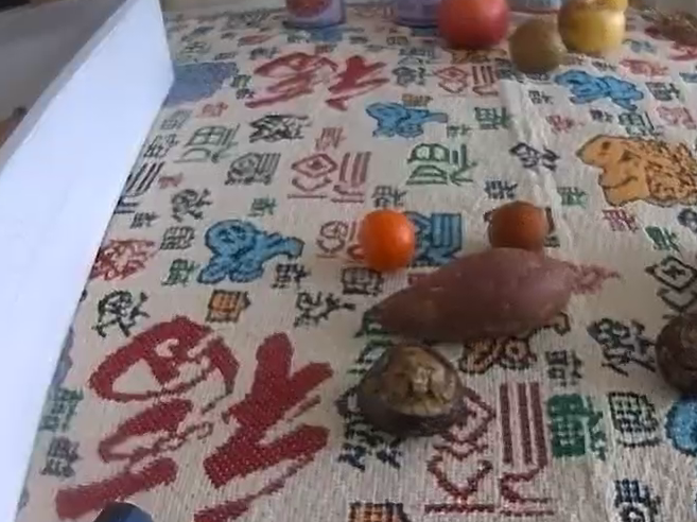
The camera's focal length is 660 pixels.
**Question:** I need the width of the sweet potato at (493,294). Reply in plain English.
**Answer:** Something like 0.038 metres.

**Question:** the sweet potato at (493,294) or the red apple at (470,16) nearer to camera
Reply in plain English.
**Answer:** The sweet potato is closest.

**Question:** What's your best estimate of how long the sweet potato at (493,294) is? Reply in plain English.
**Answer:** About 0.090 metres, I think.

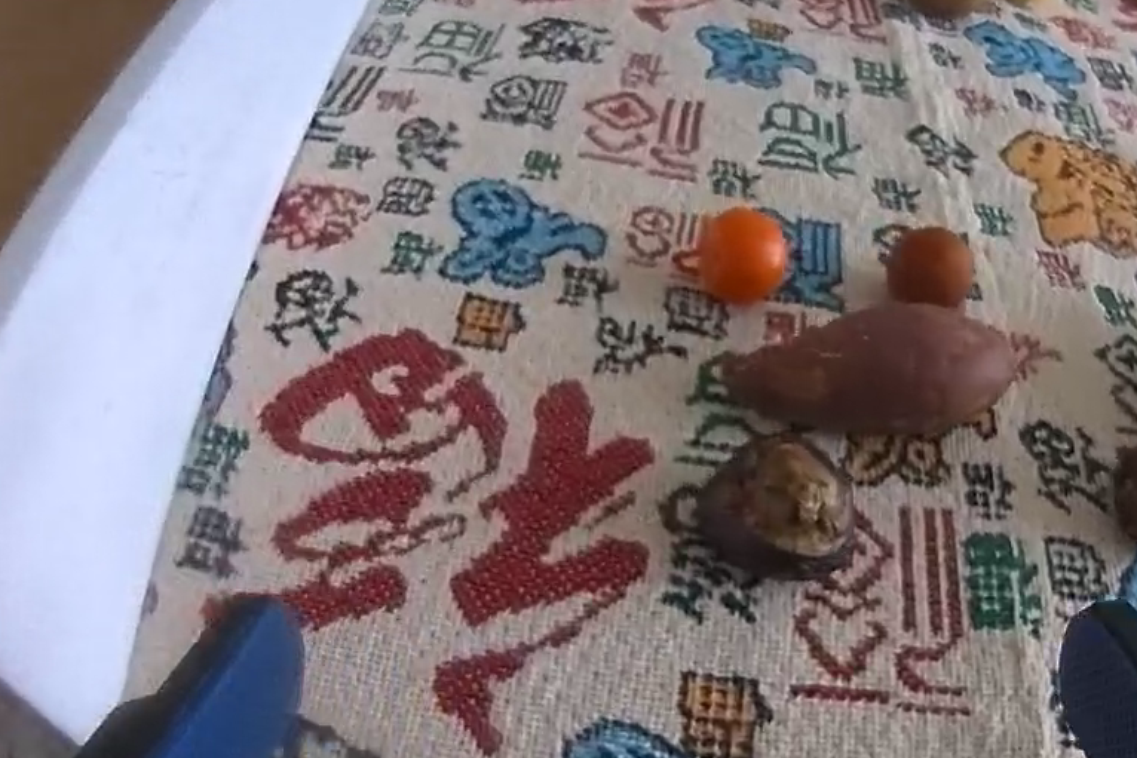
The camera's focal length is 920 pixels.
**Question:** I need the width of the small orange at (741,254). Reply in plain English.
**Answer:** Something like 0.031 metres.

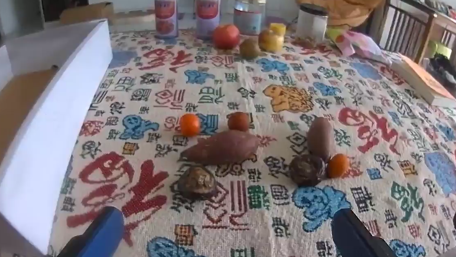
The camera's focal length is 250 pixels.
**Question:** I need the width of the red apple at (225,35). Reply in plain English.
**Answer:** Something like 0.068 metres.

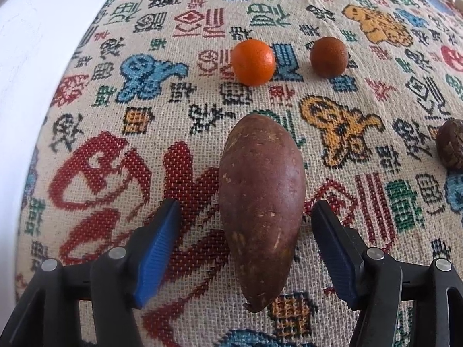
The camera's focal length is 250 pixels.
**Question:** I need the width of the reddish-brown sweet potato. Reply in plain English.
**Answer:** Something like 0.033 metres.

